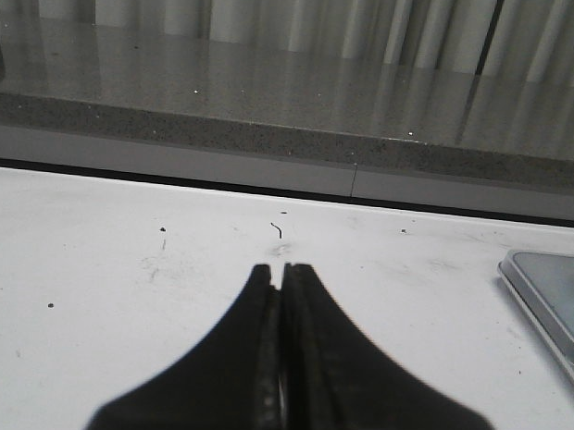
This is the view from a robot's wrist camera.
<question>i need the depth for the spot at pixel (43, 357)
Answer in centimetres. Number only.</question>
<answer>32.0</answer>
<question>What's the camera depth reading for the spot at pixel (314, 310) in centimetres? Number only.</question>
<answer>9.5</answer>
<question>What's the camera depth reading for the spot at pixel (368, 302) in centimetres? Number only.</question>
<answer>41.8</answer>
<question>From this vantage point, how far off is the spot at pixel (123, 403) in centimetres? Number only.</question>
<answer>6.0</answer>
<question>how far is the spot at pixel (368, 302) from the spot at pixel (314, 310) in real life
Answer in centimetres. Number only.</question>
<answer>33.6</answer>
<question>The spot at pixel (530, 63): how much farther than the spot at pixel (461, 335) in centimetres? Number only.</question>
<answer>70.2</answer>
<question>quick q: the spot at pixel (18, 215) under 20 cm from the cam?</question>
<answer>no</answer>
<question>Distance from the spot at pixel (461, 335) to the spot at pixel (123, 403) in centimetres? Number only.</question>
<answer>38.4</answer>
